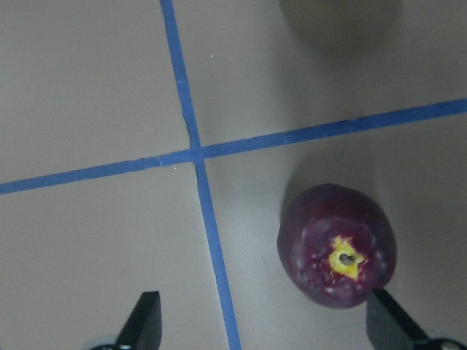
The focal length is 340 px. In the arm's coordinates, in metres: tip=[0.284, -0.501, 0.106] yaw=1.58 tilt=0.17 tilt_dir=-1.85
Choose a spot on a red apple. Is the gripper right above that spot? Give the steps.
Red apple: at (336, 240)
Where the gripper would land: (275, 240)
Gap right in the picture ~ 0.038 m
Gap up in the picture ~ 0.018 m
Picture right, in the arm's axes = (cos(yaw), sin(yaw)) = (cos(1.58), sin(1.58)) = (-0.009, 1.000)
Picture up, in the arm's axes = (-sin(yaw), cos(yaw)) = (-1.000, -0.009)
Move = gap right * picture right + gap up * picture up = 0.038 * (-0.009, 1.000) + 0.018 * (-1.000, -0.009) = (-0.018, 0.038) m
Goal = tip + move = (0.284, -0.501) + (-0.018, 0.038) = (0.266, -0.463) m
Length of the move = sqrt((-0.018)**2 + 0.038**2) = 0.042 m
Lined up (within 0.02 m)? 0.042 >= 0.02, so no
